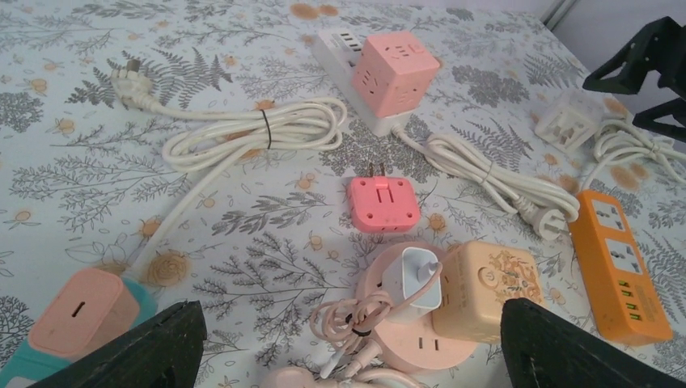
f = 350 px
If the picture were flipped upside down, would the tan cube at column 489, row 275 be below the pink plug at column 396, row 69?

No

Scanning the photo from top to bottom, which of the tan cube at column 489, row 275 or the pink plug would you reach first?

The pink plug

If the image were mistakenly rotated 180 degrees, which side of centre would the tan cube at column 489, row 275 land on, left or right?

Left

